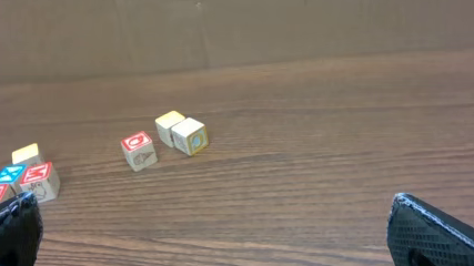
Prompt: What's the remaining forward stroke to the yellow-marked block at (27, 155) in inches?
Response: 11.2

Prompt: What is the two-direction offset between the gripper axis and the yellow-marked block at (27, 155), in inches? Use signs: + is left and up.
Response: (9.0, -7.6)

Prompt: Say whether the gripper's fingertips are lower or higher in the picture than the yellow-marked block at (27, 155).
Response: lower

